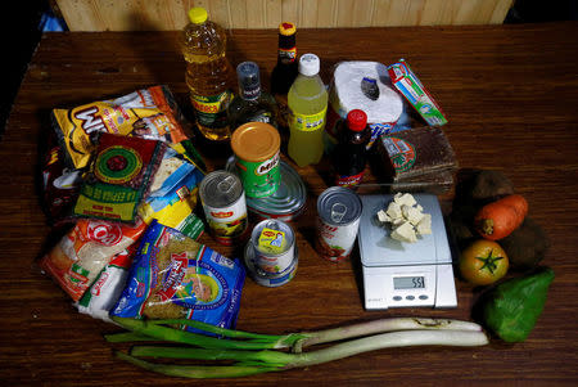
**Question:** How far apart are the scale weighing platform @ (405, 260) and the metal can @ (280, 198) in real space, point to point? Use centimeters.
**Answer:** approx. 21.9 cm

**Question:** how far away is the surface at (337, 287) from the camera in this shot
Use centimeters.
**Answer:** approx. 79.4 cm

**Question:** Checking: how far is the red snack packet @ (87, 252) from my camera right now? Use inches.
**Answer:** approx. 29.6 in

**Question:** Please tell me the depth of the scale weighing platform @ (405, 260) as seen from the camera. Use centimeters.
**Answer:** approx. 78.3 cm

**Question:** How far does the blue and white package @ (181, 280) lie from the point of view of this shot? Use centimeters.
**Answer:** approx. 75.2 cm

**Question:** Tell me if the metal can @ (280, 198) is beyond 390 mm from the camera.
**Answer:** yes

